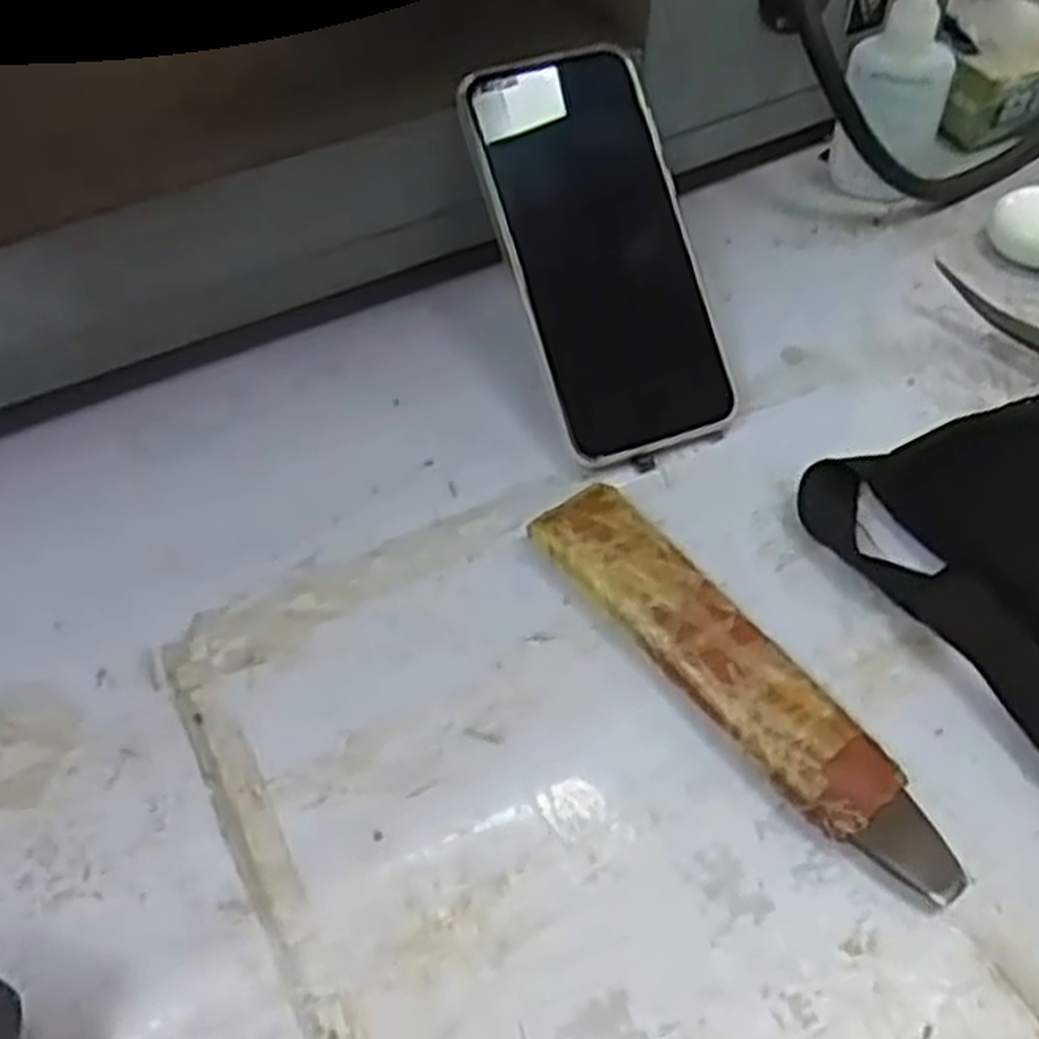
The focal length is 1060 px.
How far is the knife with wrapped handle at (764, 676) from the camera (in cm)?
36.8
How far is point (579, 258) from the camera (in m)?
0.426
